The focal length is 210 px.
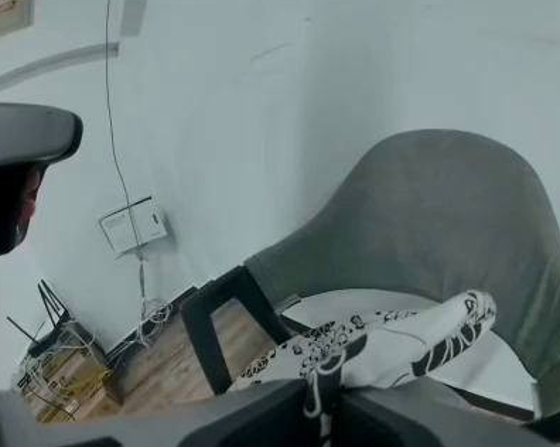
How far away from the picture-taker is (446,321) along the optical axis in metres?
0.076

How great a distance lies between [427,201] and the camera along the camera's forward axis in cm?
27.3

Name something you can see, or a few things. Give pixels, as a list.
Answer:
- fabric (406, 331)

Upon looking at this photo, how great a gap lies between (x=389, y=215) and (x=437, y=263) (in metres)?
0.107

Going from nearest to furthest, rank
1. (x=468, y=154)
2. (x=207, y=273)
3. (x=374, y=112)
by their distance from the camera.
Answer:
(x=468, y=154) → (x=374, y=112) → (x=207, y=273)

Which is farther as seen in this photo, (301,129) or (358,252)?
(301,129)

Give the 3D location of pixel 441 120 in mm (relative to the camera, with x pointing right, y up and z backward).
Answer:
(263, 191, -299)

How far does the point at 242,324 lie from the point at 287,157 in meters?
0.829

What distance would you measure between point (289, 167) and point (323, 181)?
10.7 cm

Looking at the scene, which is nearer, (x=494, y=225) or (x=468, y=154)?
(x=494, y=225)

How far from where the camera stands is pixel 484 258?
8.37 inches

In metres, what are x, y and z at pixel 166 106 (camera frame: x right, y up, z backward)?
(-0.502, 0.525, -0.889)

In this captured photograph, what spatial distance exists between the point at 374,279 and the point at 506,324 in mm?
223

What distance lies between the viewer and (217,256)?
103.1cm

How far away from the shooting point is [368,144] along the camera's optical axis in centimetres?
40.9

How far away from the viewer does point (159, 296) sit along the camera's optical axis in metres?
1.145

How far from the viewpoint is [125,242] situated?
995 mm

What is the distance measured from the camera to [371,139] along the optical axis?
0.401 meters
